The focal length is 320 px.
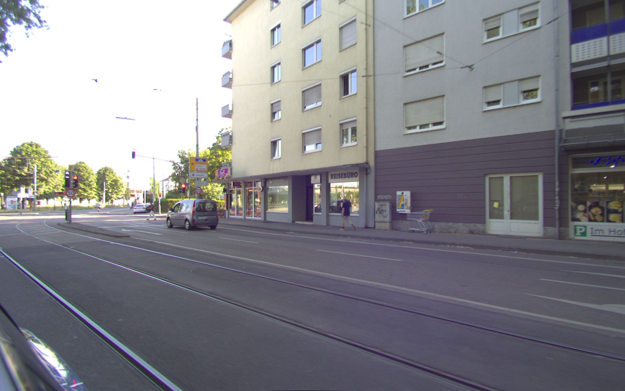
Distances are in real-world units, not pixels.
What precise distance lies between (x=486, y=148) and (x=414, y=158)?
3.03m

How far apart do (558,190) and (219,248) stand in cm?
1244

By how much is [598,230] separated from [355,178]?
1009 centimetres

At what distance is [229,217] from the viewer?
96.1 feet

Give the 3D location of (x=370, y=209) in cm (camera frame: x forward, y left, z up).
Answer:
(1674, -323, -78)

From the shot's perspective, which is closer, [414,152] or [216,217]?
[414,152]

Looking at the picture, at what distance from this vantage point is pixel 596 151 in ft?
36.1

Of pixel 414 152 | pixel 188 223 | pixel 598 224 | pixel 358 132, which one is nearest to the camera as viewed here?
pixel 598 224

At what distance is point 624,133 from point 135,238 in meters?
19.8

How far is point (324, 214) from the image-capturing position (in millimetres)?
23500

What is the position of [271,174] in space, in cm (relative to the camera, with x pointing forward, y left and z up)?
(2377, 263, 143)

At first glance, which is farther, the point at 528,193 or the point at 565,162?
the point at 528,193

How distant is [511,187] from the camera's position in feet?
42.1

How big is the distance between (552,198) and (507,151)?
2.26 meters

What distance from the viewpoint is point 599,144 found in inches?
393

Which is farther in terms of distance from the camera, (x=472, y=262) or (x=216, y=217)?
(x=216, y=217)

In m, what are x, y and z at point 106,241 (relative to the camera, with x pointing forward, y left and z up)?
(13.90, 8.61, -1.97)

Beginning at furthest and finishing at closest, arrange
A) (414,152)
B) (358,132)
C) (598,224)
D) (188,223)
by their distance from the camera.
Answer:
(358,132), (188,223), (414,152), (598,224)

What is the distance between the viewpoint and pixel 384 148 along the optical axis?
1637 centimetres

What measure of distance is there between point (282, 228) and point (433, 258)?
1209 cm

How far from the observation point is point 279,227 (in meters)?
22.1

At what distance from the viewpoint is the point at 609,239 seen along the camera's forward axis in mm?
10896

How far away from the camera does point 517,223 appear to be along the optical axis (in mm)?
12675
